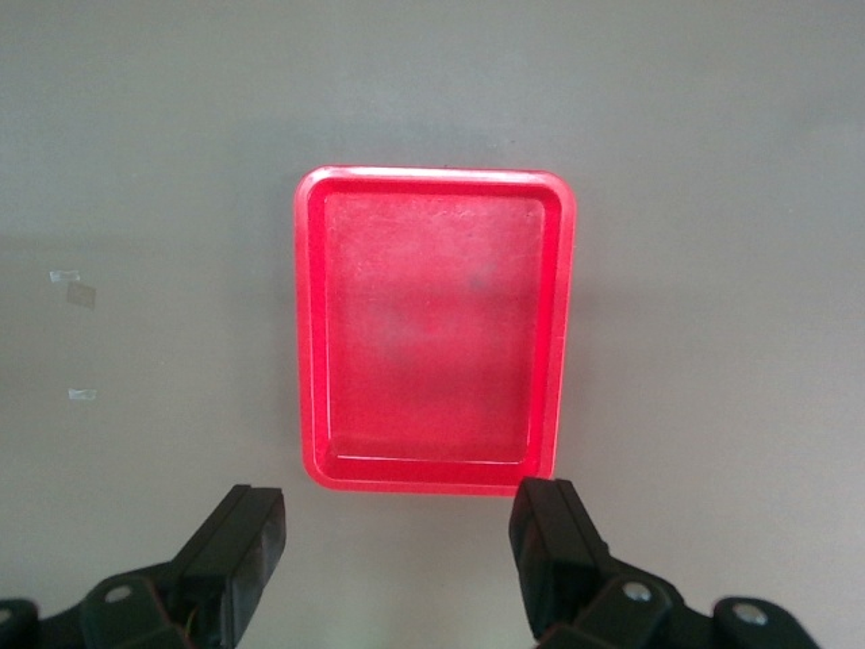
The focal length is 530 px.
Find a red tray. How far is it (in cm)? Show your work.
Pixel: (434, 271)
Opposite edges: (427, 491), (436, 170)
Size in the image = √((436 - 427)² + (491 - 170)²) = 321 px
Physical size ≈ 33.1 cm
Distance from the camera = focal length · physical size / size in the image = 530 · 33.1 / 321 = 54.7 cm
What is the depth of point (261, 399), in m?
0.568
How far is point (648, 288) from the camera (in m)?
0.529
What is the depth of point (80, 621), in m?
0.111
